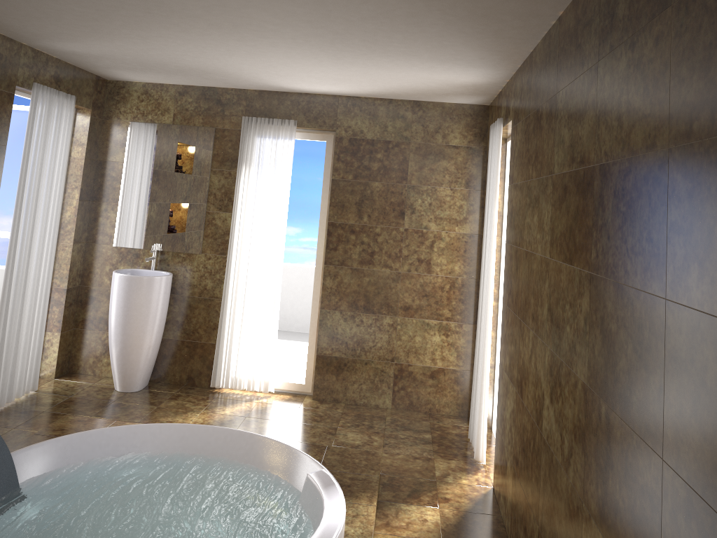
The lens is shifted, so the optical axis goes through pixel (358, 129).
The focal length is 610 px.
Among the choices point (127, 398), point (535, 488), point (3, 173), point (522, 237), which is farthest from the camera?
point (3, 173)

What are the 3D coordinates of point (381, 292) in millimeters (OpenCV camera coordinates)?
(191, 1327, 4938)

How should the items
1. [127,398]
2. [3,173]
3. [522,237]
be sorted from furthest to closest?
[3,173], [127,398], [522,237]

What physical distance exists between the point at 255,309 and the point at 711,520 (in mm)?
4158

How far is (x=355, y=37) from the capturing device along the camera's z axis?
3.34 metres

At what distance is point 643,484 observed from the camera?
147 centimetres

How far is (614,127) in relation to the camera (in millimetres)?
1871

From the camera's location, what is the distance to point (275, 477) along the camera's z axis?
3.30m

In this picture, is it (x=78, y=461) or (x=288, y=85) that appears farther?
(x=288, y=85)

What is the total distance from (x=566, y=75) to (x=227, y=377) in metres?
3.78

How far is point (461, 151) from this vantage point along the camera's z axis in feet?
16.5

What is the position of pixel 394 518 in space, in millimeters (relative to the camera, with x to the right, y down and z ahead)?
(186, 2006, 3122)

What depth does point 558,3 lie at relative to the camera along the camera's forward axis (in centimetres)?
256

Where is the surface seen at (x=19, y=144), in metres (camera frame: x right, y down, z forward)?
(-2.82, 0.12, 5.04)

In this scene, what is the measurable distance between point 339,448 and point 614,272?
2.55 meters

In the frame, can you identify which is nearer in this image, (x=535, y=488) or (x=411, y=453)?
(x=535, y=488)

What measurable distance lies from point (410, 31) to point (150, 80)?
9.69 feet

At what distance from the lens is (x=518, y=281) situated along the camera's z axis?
3.24 meters

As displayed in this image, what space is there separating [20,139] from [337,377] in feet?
10.7

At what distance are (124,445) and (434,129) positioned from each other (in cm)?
313

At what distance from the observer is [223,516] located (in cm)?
285

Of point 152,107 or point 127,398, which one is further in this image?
point 152,107

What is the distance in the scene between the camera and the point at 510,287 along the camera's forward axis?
346 cm
